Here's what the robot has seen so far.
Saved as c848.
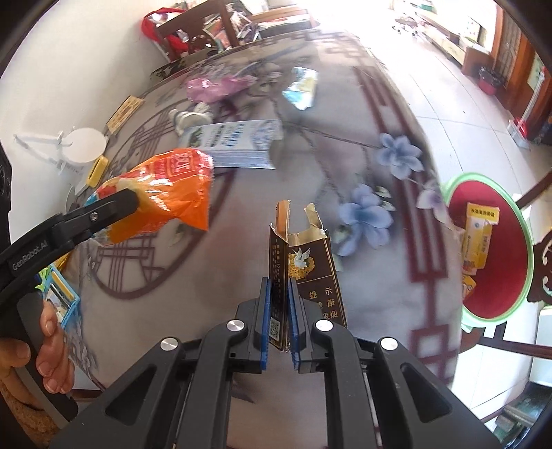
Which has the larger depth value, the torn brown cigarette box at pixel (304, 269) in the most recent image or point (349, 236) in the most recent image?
point (349, 236) in the most recent image
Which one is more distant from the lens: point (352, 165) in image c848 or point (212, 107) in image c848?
point (212, 107) in image c848
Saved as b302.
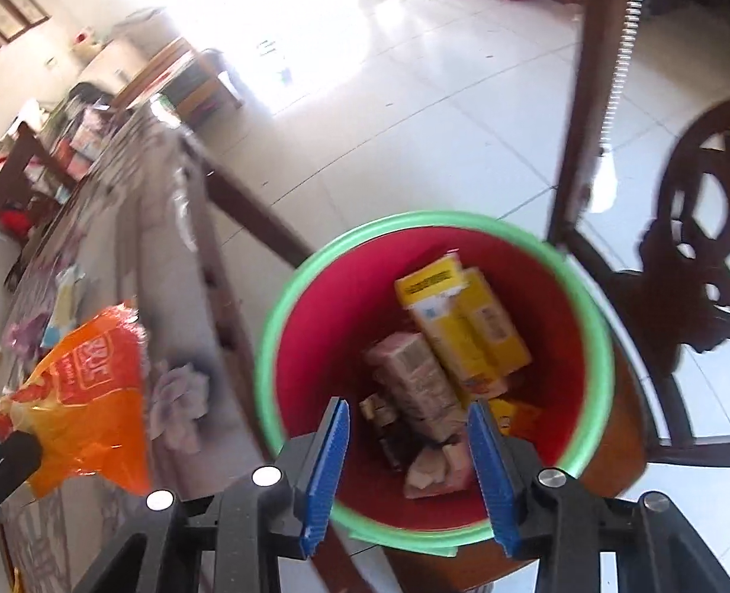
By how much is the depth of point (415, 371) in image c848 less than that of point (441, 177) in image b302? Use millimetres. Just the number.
1065
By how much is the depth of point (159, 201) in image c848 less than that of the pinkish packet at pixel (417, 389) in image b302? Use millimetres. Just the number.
197
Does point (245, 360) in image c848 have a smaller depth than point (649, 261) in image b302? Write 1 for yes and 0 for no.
1
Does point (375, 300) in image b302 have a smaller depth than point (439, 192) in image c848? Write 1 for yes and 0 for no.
0
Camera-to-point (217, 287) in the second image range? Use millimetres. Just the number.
288
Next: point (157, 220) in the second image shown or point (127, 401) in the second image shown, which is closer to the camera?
point (127, 401) in the second image shown
